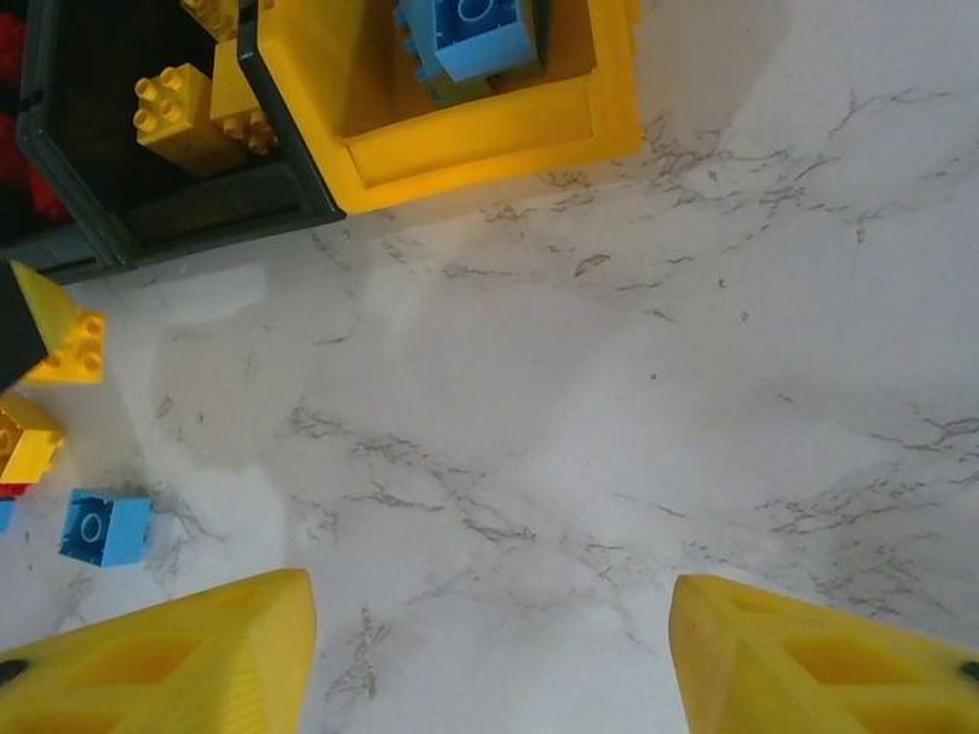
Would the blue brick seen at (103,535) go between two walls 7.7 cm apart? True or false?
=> true
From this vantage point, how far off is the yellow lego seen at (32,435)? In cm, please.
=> 31.2 cm
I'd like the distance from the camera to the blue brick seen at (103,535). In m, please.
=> 0.280 m
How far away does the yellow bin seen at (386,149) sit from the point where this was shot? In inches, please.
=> 8.8 in
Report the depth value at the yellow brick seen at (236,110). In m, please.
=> 0.269 m
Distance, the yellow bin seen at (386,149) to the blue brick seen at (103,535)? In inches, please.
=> 8.7 in
